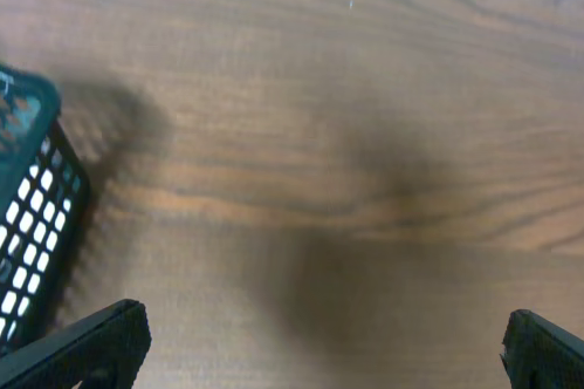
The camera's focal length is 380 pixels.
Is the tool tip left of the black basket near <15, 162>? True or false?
False.
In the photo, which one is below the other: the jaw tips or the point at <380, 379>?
The point at <380, 379>.
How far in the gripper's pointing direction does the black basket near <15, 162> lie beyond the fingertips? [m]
0.089
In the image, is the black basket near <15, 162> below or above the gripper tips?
Above.
